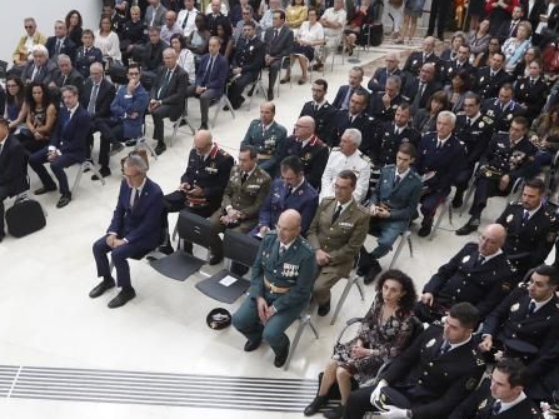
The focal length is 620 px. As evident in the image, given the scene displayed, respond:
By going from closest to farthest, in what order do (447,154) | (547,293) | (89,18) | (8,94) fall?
(547,293), (447,154), (8,94), (89,18)

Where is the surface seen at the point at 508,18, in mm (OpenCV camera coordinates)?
(4300, -3573, 12563)

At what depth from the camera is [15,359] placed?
16.0ft

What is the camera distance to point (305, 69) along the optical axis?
11529 millimetres

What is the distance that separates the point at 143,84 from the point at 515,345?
22.6 feet

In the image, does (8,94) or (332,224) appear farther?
(8,94)

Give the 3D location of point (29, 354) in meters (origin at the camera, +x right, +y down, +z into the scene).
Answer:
(-2.10, 1.22, 4.95)

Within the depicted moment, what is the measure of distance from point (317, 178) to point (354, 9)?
7.70 meters

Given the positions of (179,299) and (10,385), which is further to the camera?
(179,299)

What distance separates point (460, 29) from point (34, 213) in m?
10.5

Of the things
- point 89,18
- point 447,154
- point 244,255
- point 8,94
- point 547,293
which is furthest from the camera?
point 89,18

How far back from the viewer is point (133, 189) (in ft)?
18.5

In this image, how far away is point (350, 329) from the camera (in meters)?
5.50

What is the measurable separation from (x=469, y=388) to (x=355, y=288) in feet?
7.55

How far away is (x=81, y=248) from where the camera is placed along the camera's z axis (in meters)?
6.46

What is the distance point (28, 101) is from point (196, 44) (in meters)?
3.69

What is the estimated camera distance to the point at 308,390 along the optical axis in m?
4.77

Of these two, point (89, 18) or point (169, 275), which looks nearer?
point (169, 275)

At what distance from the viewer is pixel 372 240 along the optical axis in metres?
6.85

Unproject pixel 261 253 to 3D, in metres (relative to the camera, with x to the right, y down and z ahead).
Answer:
(-0.15, 0.36, 4.92)

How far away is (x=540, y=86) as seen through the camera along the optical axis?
26.9 ft

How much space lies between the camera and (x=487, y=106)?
7.39 m

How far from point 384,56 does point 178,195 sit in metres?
7.76
